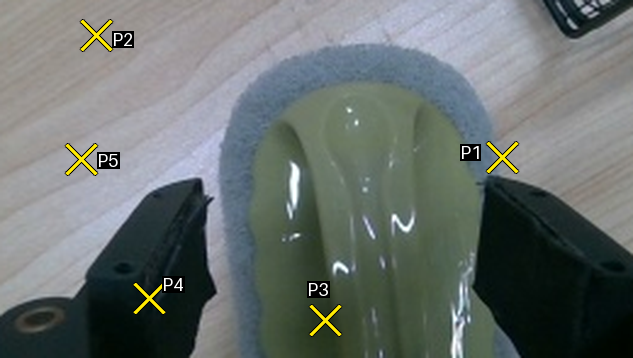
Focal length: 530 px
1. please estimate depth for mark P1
17 cm
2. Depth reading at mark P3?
13 cm
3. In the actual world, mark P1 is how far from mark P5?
14 cm
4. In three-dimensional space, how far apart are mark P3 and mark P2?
12 cm
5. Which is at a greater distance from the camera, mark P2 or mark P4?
Mark P2
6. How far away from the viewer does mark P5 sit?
17 cm
